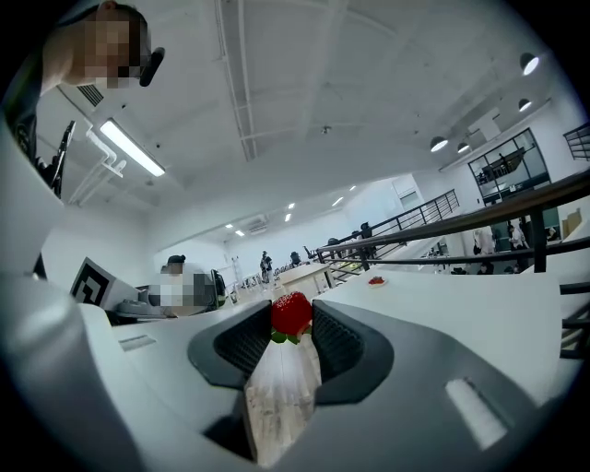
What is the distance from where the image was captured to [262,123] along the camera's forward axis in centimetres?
217.7

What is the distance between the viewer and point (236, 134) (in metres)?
2.111

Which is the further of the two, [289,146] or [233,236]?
[233,236]

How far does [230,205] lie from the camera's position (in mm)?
2716

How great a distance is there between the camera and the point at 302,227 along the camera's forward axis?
6.172 meters

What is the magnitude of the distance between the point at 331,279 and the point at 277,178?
2321mm

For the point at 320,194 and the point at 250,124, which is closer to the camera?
the point at 250,124

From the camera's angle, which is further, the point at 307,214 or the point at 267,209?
the point at 307,214

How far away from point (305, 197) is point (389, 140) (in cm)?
369.0

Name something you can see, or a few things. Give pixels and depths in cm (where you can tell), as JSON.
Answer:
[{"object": "strawberry", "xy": [292, 318]}, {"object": "plate", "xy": [377, 286], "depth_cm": 76.3}]

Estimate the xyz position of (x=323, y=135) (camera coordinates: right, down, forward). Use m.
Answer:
(0.756, -2.511, 3.131)

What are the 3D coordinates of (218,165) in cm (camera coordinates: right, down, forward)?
(-165.7, -147.5, 264.2)

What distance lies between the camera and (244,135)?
2.219 metres

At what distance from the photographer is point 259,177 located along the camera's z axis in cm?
285.3

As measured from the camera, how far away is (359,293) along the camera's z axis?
0.798m

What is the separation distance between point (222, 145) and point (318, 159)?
7.037 feet

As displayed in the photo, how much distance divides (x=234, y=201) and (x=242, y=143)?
3.889ft

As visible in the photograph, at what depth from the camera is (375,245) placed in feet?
3.688
